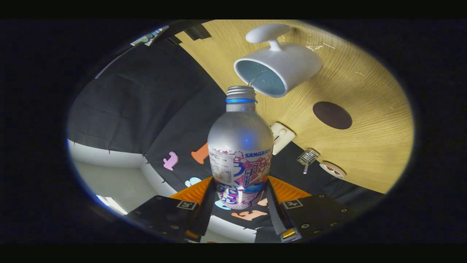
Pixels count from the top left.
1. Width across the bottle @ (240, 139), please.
The estimated width of the bottle @ (240, 139) is 2.2 inches.
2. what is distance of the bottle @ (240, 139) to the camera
The bottle @ (240, 139) has a depth from the camera of 3.6 inches.
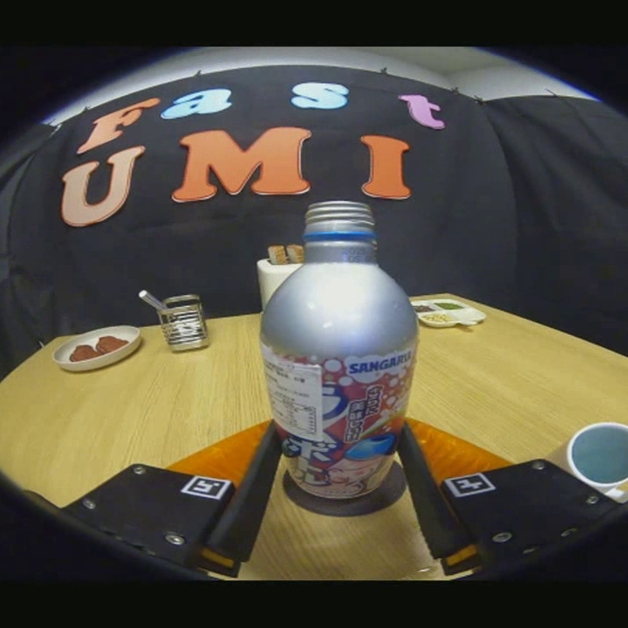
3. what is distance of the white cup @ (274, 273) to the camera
The white cup @ (274, 273) has a depth from the camera of 16.8 inches.
